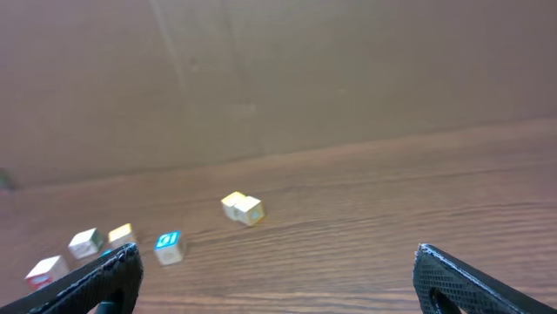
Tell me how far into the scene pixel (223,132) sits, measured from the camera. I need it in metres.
Estimated at 0.651 m.

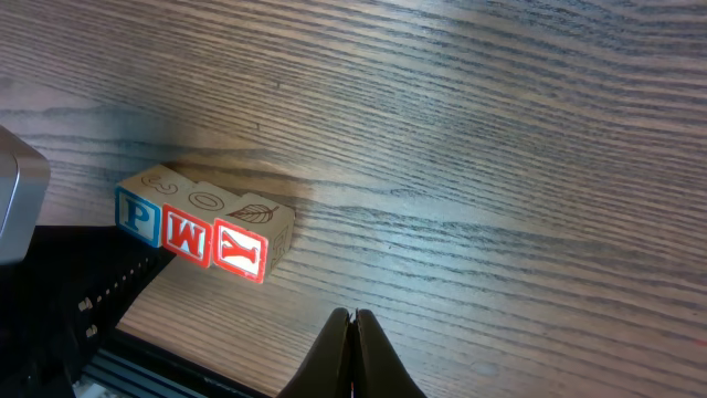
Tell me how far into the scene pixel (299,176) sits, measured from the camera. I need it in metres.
Estimated at 0.183 m.

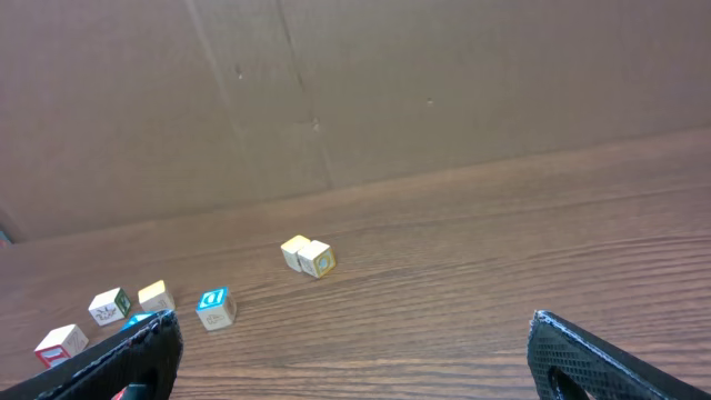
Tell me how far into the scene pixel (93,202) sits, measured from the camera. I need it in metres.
Estimated at 0.766 m.

